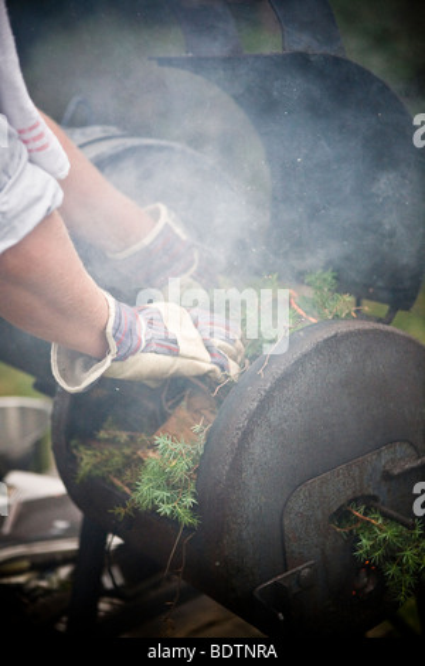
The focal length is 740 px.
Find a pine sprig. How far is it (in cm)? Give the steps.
Location: (172, 479)
Opposite edges: (163, 515), (194, 427)
Size in the image = √((194 - 163)² + (515 - 427)²) = 93 px
Actual size ≈ 11.0 cm
Depth = focal length × actual size / size in the image = 740 × 11.0 / 93 = 87.5 cm
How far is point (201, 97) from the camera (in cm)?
111.9
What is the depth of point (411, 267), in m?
1.028
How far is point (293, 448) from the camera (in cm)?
83.9
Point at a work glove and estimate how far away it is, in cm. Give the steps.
Location: (153, 347)
Opposite edges: (51, 360), (238, 337)
Size in the image = √((238 - 51)² + (360 - 337)²) = 188 px
Actual size ≈ 22.0 cm
Depth = focal length × actual size / size in the image = 740 × 22.0 / 188 = 86.6 cm
